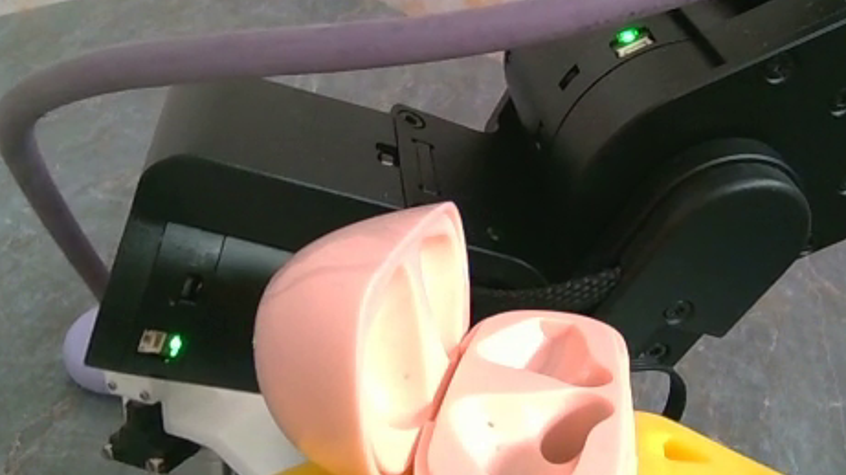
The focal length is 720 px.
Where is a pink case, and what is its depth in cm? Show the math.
Pixel: (511, 420)
Opposite edges: (281, 427), (633, 411)
Size in the image = sqrt((633 - 281)^2 + (427 - 411)^2) = 352 px
True size: about 3.5 cm
Depth = focal length * true size / size in the image = 720 * 3.5 / 352 = 7.2 cm
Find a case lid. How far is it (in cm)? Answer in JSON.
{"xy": [364, 316], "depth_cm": 6.2}
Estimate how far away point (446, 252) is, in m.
0.094
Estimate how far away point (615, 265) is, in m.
0.139
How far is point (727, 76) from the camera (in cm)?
12.6
